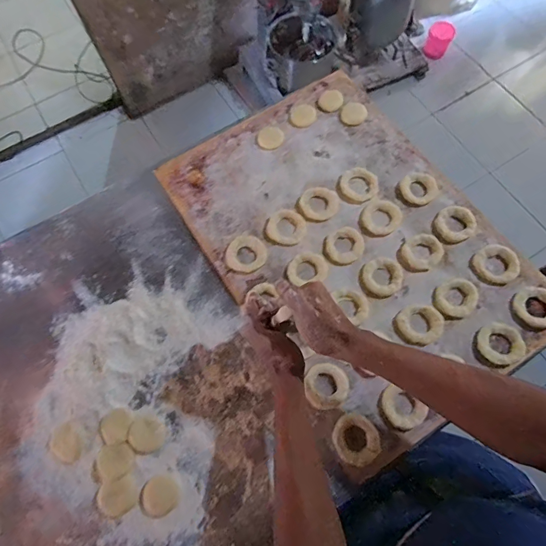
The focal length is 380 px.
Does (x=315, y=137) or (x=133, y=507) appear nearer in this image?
(x=133, y=507)

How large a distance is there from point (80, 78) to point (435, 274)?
1.933 m

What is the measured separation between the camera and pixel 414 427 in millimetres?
522

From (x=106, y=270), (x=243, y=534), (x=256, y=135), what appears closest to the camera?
(x=243, y=534)

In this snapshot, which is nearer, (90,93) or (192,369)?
(192,369)

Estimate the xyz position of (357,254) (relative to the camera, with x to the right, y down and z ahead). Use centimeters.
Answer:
(13.8, -3.1, 61.9)

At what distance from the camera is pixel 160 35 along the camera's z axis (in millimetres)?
1611

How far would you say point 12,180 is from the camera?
5.714 ft

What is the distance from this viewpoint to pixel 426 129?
1827 mm

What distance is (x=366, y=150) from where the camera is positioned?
690 millimetres

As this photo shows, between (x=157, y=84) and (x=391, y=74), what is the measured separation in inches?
43.94

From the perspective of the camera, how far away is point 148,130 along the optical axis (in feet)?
6.084

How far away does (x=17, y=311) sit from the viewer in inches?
23.98

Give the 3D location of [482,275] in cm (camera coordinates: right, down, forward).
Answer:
(32.8, 0.3, 59.5)

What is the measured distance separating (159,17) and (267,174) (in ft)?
4.344

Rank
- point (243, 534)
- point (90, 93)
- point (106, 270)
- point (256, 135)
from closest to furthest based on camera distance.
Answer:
point (243, 534) → point (106, 270) → point (256, 135) → point (90, 93)

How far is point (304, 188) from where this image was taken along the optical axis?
664 millimetres

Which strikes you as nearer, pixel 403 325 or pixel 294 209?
pixel 403 325

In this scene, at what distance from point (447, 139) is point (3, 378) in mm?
1895

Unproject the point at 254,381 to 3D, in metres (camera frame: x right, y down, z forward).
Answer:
(-0.027, 0.162, 0.568)

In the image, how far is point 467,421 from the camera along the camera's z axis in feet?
1.331

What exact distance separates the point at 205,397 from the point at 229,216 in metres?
0.293

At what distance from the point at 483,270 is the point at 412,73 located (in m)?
1.617
